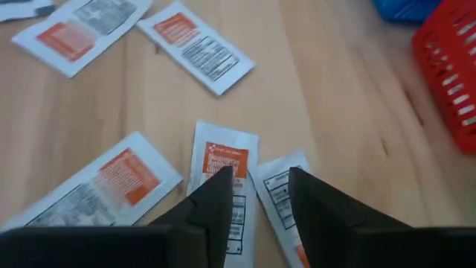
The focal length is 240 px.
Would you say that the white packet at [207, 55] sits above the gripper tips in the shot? Yes
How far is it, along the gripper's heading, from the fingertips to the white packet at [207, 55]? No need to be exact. 5 centimeters
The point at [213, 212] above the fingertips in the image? No
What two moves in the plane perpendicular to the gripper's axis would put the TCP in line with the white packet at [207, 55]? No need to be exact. Left by 3 centimeters, then up by 5 centimeters
